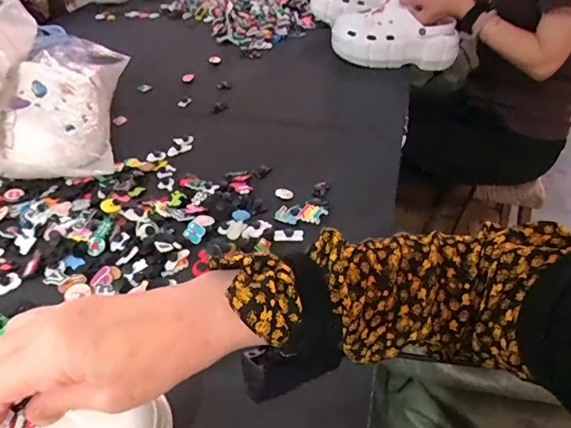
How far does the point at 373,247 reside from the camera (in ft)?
1.000

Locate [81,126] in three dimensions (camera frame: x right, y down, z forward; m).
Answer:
(-0.292, -0.125, 0.649)

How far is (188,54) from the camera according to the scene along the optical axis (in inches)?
40.24

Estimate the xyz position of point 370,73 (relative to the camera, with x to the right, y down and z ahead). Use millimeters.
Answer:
(192, -315, 973)

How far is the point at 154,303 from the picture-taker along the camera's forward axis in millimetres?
251

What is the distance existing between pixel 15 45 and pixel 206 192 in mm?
392

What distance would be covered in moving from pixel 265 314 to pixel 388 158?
704mm

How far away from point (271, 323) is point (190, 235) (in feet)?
0.980

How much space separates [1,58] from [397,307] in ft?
2.140

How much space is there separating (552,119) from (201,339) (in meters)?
1.078

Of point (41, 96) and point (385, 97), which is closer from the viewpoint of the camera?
point (41, 96)

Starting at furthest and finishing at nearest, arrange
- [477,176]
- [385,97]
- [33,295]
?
[477,176], [385,97], [33,295]

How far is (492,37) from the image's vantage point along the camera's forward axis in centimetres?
89.1

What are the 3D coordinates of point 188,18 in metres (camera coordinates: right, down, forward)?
(-0.283, -0.573, 1.300)

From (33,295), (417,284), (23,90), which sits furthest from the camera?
(23,90)

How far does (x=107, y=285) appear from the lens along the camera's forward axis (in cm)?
47.3

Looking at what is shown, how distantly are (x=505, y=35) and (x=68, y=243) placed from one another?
867mm

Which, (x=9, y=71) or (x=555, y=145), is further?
(x=555, y=145)

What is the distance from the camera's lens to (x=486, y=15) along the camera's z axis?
0.830m

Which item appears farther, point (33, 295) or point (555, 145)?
point (555, 145)

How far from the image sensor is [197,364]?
0.245 metres

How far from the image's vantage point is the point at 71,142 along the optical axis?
0.623 m

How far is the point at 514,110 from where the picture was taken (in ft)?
3.384
